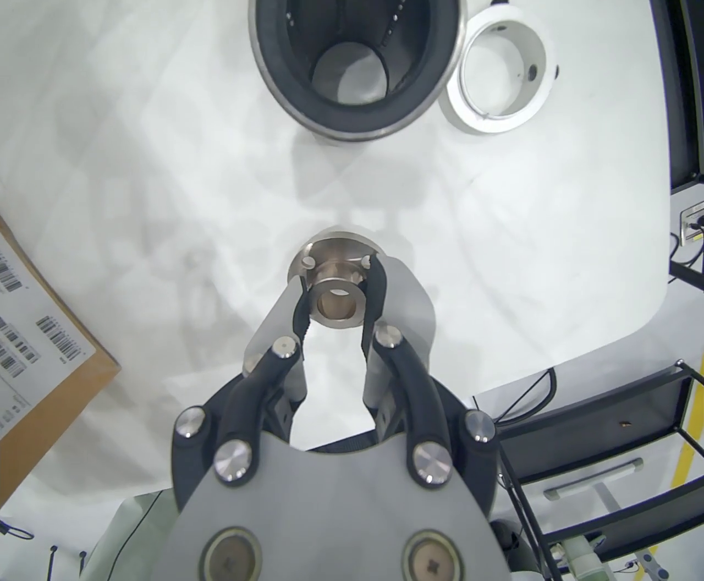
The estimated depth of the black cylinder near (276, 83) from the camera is 65 millimetres.
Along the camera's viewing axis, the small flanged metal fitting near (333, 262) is 125 millimetres out.
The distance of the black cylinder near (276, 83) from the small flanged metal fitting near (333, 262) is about 75 millimetres.
